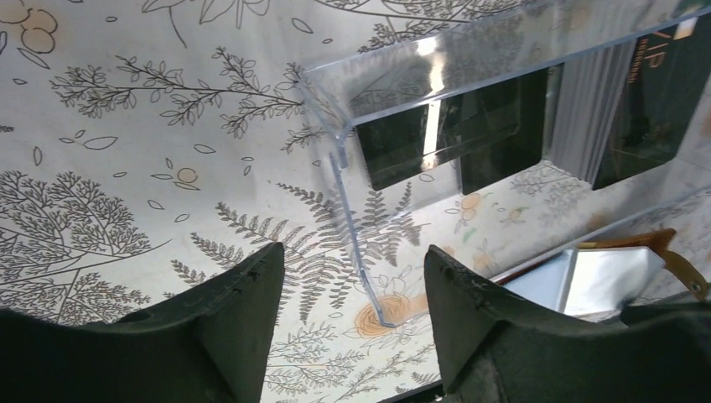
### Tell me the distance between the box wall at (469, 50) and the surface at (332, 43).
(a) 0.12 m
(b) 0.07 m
(b) 0.07 m

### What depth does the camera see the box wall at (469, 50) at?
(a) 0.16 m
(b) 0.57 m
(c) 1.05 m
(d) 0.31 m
(a) 0.16 m

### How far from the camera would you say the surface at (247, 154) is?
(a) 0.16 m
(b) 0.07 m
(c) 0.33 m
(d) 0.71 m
(a) 0.16 m

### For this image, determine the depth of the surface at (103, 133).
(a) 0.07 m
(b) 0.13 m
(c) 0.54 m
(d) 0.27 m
(b) 0.13 m

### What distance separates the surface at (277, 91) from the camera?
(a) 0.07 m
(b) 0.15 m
(b) 0.15 m

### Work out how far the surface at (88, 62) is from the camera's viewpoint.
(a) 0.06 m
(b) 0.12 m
(b) 0.12 m

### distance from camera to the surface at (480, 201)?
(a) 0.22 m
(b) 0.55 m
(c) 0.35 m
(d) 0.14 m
(a) 0.22 m

